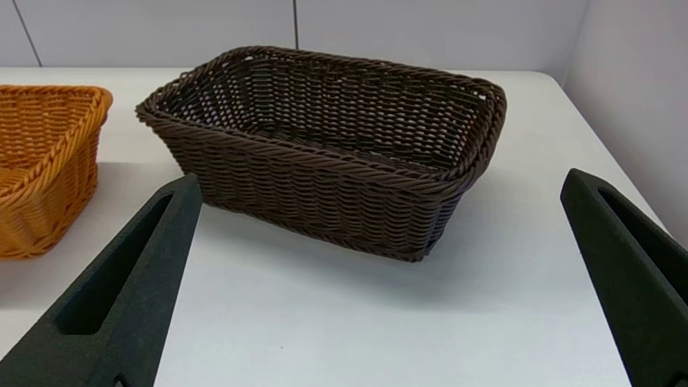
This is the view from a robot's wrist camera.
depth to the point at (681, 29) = 43.9 cm
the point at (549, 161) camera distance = 49.4 cm
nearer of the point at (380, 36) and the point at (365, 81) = the point at (365, 81)
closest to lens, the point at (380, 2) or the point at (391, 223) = the point at (391, 223)
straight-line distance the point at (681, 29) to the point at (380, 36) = 34.6 cm
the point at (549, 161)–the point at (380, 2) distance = 30.6 cm
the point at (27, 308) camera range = 34.5 cm
